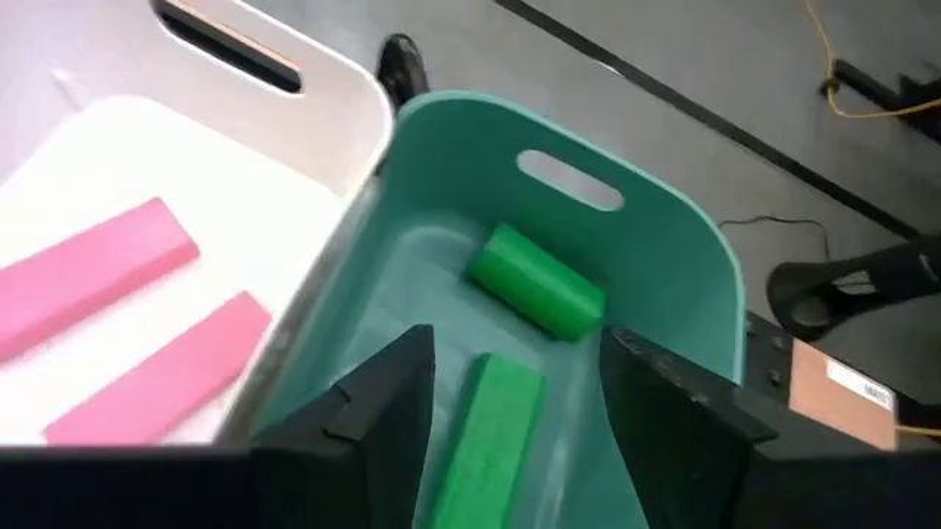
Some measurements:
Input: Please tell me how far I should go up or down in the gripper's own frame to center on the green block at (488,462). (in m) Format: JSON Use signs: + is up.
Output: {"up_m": -0.089}
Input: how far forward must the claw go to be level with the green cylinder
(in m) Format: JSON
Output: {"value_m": 0.105}
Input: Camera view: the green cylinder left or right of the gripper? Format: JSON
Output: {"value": "right"}
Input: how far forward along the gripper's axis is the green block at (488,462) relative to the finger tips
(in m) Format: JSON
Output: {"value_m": 0.060}
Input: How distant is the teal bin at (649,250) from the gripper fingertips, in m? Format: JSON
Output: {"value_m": 0.123}
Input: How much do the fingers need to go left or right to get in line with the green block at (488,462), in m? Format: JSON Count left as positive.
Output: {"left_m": 0.003}
